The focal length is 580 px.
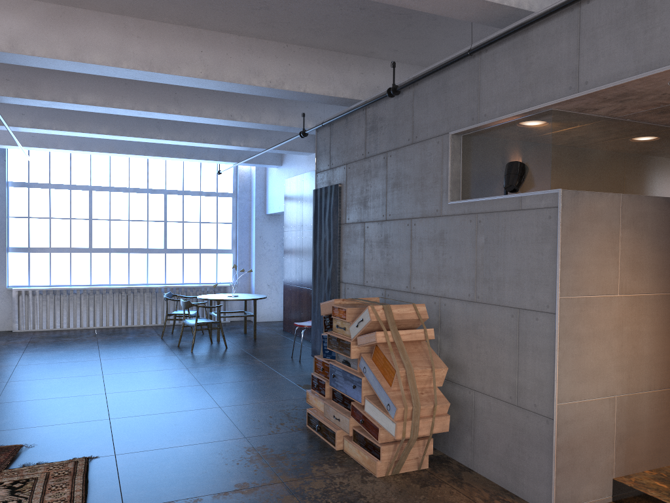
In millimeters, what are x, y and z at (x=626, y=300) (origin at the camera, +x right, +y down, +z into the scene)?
(1863, 256, 4045)

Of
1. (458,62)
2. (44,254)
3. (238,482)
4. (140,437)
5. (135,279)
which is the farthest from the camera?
(135,279)

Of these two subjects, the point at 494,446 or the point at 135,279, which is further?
the point at 135,279

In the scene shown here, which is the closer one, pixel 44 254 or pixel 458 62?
pixel 458 62

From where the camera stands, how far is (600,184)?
13.7 feet

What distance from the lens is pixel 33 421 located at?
5.72 m

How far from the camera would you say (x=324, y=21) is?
5695 mm

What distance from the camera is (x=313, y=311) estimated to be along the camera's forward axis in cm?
764

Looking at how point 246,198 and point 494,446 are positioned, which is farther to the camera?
point 246,198

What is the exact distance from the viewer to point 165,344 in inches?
402

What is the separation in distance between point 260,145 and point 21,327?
242 inches

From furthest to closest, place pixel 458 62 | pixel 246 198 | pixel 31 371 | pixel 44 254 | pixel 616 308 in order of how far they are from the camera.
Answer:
pixel 246 198, pixel 44 254, pixel 31 371, pixel 458 62, pixel 616 308

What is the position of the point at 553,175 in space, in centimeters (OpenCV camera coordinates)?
(133, -61, 398)

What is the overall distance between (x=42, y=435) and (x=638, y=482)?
5.00 metres

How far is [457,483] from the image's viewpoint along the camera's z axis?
170 inches

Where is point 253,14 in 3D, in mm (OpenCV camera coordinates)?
(-1020, -2389, 5556)

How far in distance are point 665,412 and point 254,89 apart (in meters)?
4.98

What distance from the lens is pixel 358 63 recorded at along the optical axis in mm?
6710

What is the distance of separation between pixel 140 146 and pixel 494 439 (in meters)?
9.26

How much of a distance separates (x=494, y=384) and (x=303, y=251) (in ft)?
23.4

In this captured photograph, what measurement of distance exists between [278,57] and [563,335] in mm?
4298

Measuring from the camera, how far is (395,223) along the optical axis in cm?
572

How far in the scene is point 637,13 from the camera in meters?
3.22
